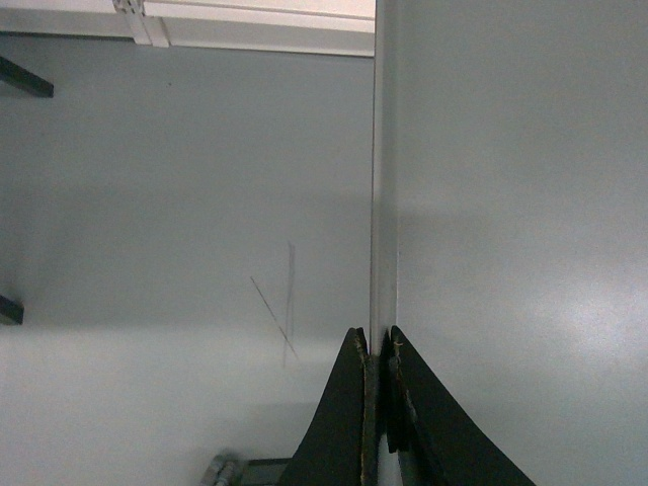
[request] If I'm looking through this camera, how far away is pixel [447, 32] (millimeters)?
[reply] ~122 millimeters
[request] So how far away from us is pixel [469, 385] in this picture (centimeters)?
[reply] ~10.0 centimeters
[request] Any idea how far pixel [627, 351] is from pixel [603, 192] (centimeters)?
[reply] ~4.7 centimeters
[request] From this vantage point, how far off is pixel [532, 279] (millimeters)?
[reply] ~116 millimeters
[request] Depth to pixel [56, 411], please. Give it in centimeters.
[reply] ~86.2 centimeters
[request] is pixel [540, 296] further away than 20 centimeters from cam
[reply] No
